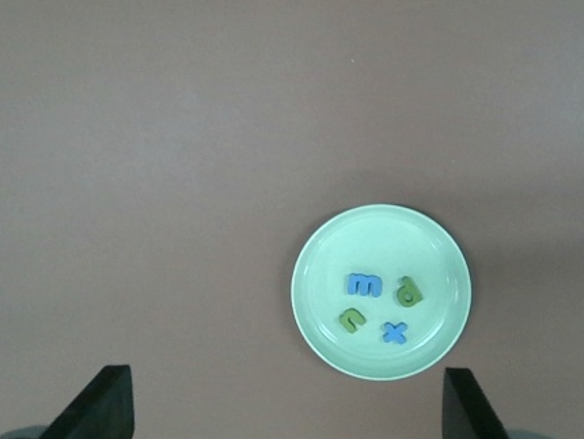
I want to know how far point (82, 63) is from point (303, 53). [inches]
10.2in
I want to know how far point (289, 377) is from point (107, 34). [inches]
17.9in
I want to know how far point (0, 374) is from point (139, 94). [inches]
15.2in
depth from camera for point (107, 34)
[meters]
0.613m
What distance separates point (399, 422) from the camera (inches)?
24.7in
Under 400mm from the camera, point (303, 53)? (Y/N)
N
